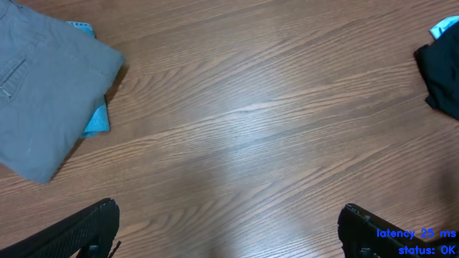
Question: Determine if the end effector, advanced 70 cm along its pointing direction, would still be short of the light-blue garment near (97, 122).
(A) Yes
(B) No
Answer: (B) No

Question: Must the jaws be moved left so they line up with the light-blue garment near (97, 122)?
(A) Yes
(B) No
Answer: (A) Yes

